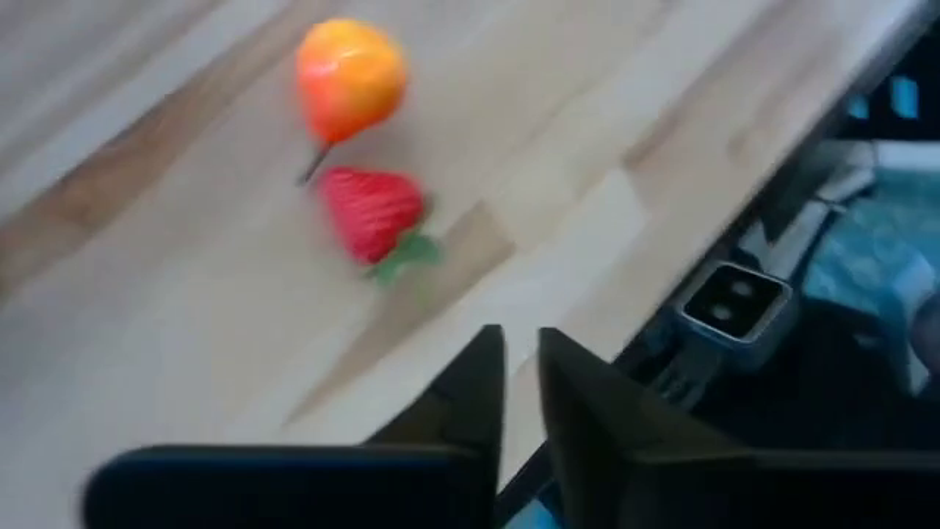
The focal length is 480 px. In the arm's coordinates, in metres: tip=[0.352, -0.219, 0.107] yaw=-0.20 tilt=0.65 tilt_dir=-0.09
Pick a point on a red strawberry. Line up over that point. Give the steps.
Red strawberry: pixel (372, 210)
Where the gripper would land: (359, 269)
Error right in the picture ≈ -0.005 m (measured in the arm's xy plane; from this camera angle, the point appears right of the landing spot)
Error up in the picture ≈ 0.025 m
Picture right, in the arm's axes = (cos(yaw), sin(yaw)) = (cos(-0.20), sin(-0.20)) = (0.980, -0.199)
Picture up, in the arm's axes = (-sin(yaw), cos(yaw)) = (0.199, 0.980)
Move = error right * picture right + error up * picture up = -0.005 * (0.980, -0.199) + 0.025 * (0.199, 0.980) = (0.000, 0.025) m
Goal = tip + move = (0.352, -0.219) + (0.000, 0.025) = (0.352, -0.194) m
Distance to move = sqrt(0.000^2 + 0.025^2) = 0.025 m
Lined up to begin with (within 0.02 m)? 0.025 >= 0.02, so no
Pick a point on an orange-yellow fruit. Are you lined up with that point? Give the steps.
Orange-yellow fruit: pixel (350, 77)
Where the gripper would land: (359, 269)
Error right in the picture ≈ -0.010 m
Error up in the picture ≈ 0.064 m
Picture right, in the arm's axes = (cos(yaw), sin(yaw)) = (cos(-0.20), sin(-0.20)) = (0.980, -0.199)
Picture up, in the arm's axes = (-sin(yaw), cos(yaw)) = (0.199, 0.980)
Move = error right * picture right + error up * picture up = -0.010 * (0.980, -0.199) + 0.064 * (0.199, 0.980) = (0.003, 0.065) m
Goal = tip + move = (0.352, -0.219) + (0.003, 0.065) = (0.355, -0.154) m
Distance to move = sqrt(0.003^2 + 0.065^2) = 0.065 m
Lined up (within 0.02 m)? 0.065 >= 0.02, so no
